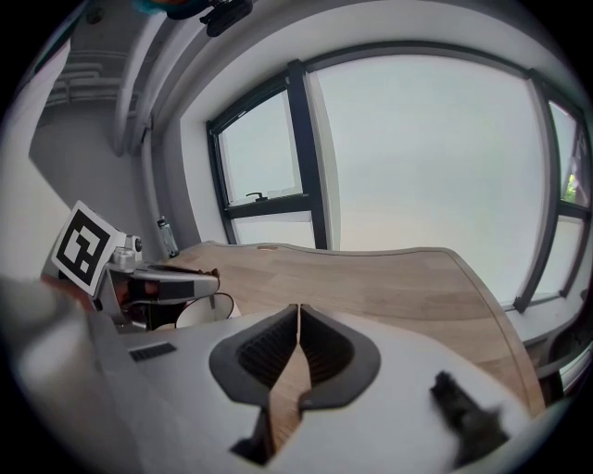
d(point (331, 228), point (204, 145)) (m):
1.298
d(point (247, 299), point (359, 262)) (m):
0.305
d(point (244, 237), point (180, 198)) (m):
0.704
nearer the camera, point (204, 145) or point (247, 299):
point (247, 299)
